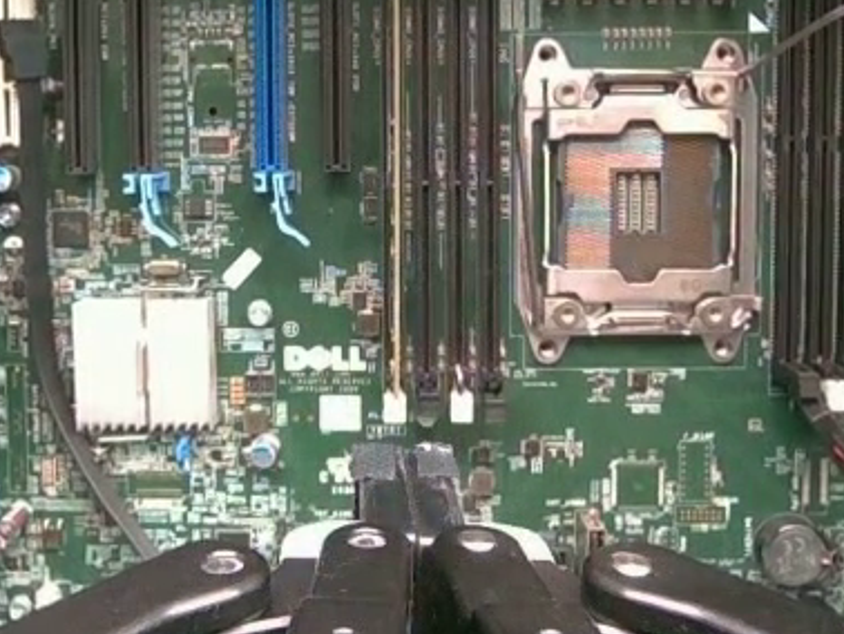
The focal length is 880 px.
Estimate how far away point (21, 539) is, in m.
0.29
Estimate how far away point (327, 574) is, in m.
0.10
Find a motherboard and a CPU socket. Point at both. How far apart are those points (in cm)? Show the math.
Motherboard: at (432, 157), depth: about 28.3 cm
CPU socket: at (635, 161), depth: about 27.9 cm
Offset in the image plane: about 6.4 cm
Depth offset = 28.3 - 27.9 = 0.4 cm
Distance = sqrt(offset in the image plane^2 + depth offset^2) = sqrt(6.4^2 + 0.4^2) = 6.4 cm
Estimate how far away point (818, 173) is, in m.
0.28
